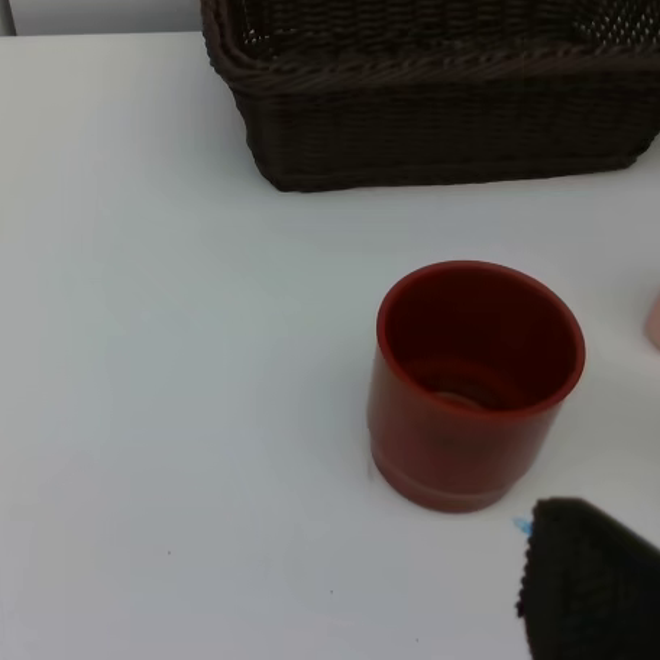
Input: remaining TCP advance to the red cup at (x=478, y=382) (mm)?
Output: about 290 mm
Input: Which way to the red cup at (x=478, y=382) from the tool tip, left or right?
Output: right
